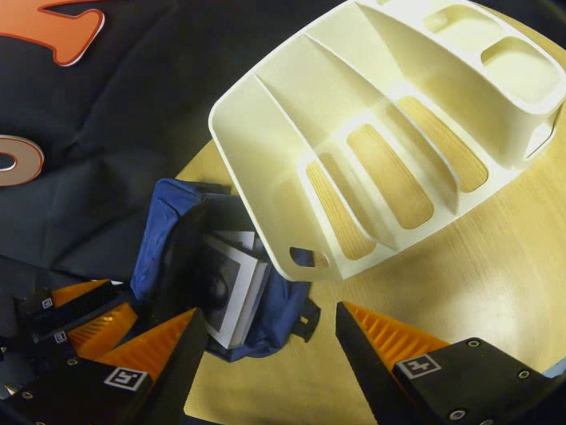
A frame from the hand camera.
> Compute the depth of the bookshelf at (384, 125) in camera coordinates.
32.6 cm
> Which is more close to camera, the spot at (93, 49) or the spot at (142, 47)?
the spot at (93, 49)
> Q: distance between the bookshelf at (384, 125) and the spot at (381, 63)?
10.2 cm
> Which object has the greater depth, the spot at (144, 175) or the spot at (308, 71)?
the spot at (144, 175)
